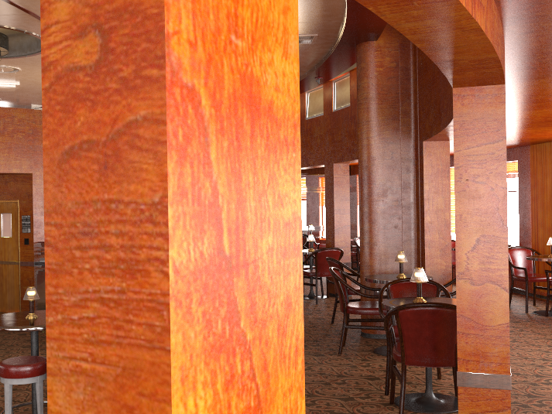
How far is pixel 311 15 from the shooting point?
6.42 metres

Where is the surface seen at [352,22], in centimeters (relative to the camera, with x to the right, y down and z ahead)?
(72, -175, 651)

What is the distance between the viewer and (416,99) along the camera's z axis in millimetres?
7182

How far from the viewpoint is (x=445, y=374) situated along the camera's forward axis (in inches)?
227

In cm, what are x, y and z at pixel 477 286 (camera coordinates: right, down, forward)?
(107, 42, 369)

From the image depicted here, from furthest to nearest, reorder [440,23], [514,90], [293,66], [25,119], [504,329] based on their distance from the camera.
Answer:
[25,119] → [514,90] → [504,329] → [440,23] → [293,66]

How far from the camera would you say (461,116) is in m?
3.70

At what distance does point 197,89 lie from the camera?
37.9 inches

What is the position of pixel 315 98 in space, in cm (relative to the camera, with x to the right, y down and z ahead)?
(64, -177, 1121)

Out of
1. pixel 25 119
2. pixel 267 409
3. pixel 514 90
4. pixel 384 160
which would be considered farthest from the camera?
pixel 25 119

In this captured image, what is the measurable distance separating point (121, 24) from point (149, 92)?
0.37 feet

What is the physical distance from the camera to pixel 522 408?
4.81m

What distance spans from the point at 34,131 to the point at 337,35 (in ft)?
21.6

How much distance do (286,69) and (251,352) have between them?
1.54ft

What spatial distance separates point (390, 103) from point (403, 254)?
169 cm

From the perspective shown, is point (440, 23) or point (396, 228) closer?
point (440, 23)

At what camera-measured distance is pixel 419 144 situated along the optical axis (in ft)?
23.5

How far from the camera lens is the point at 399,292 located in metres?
5.67

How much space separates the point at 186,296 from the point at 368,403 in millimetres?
4298

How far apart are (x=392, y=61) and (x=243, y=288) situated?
660 centimetres

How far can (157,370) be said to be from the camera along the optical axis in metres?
0.92

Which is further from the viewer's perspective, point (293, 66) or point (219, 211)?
point (293, 66)
